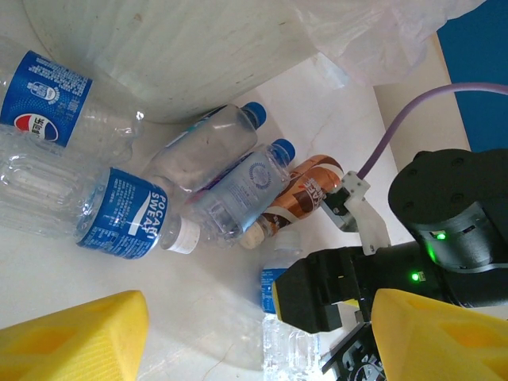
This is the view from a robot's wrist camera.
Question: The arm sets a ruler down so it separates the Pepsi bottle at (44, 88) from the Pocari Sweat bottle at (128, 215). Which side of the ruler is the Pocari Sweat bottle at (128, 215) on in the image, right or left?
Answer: Right.

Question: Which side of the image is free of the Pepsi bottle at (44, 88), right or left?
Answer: Right.

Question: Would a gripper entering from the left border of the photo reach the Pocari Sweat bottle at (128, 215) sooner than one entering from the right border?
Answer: Yes.

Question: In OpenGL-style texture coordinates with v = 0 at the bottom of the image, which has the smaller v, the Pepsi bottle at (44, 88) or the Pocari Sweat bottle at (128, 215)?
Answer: The Pocari Sweat bottle.

